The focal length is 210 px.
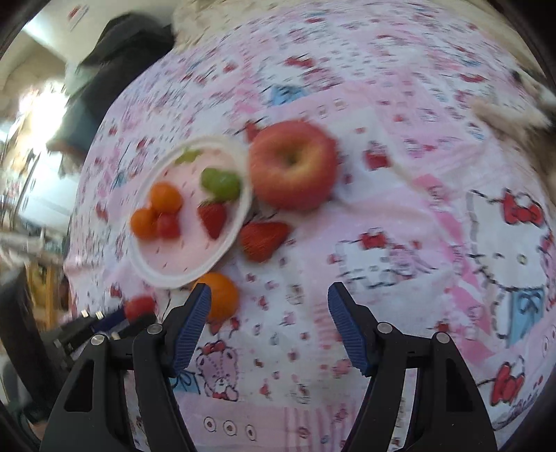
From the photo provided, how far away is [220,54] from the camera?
0.36 meters

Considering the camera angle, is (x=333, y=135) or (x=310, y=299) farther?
(x=333, y=135)

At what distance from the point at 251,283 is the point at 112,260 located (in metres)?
0.26

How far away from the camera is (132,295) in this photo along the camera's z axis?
238mm

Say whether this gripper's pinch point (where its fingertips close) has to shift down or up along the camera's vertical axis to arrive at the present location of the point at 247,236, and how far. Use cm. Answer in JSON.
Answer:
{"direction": "up", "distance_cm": 3.2}

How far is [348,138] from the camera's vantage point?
188 mm

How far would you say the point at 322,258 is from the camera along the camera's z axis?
0.537 feet

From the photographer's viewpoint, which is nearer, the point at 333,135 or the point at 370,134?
the point at 370,134

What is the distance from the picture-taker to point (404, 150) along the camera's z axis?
6.21 inches

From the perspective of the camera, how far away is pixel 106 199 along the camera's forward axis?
312 mm

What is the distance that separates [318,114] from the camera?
210mm

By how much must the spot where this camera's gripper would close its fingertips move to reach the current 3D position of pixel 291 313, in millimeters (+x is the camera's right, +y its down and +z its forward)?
(16, 30, 34)

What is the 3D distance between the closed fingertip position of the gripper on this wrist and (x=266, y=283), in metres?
0.06

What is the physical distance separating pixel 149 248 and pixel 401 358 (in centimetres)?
28.7

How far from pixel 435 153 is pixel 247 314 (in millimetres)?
226

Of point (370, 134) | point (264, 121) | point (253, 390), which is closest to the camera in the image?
point (253, 390)

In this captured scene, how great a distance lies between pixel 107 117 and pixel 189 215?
1.464ft

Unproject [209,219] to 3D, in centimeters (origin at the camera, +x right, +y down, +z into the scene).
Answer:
(-6.1, -1.2, 21.3)

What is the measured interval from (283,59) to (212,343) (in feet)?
1.31

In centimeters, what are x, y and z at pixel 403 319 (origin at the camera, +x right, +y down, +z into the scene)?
(9.4, 6.2, 11.9)

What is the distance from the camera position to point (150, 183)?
0.28 m

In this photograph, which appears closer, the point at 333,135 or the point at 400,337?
the point at 400,337

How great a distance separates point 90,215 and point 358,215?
459 millimetres

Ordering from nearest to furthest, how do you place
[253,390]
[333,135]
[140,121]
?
1. [253,390]
2. [333,135]
3. [140,121]

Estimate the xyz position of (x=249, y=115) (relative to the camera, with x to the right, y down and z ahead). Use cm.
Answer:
(-2.5, -14.5, 24.1)

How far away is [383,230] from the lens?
15.3 centimetres

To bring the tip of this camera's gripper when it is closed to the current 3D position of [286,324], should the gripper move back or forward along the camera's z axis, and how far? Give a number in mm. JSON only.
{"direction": "forward", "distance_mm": 31}
